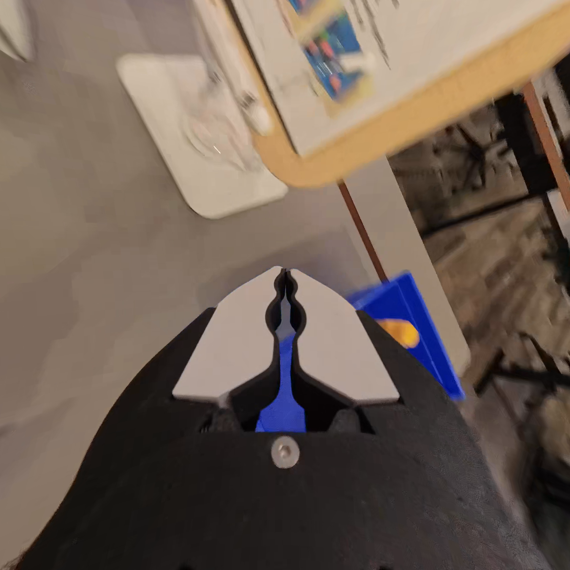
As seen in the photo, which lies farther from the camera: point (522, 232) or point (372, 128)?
The more distant is point (522, 232).
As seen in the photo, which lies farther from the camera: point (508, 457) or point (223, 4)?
The more distant is point (508, 457).
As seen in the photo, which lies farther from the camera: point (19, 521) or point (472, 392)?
The more distant is point (472, 392).
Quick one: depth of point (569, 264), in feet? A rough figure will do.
I'd say 10 feet.
